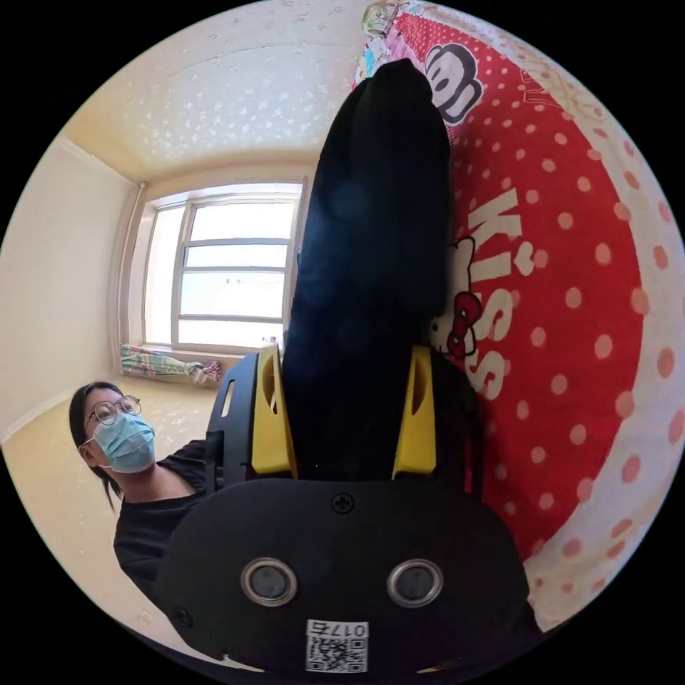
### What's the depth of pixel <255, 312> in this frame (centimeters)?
201.3cm

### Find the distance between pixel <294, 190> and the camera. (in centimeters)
168.9cm

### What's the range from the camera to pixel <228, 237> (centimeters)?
179.4cm

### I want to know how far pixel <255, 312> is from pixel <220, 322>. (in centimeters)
43.1cm

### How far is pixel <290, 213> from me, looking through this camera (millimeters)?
1865mm

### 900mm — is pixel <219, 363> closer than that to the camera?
No

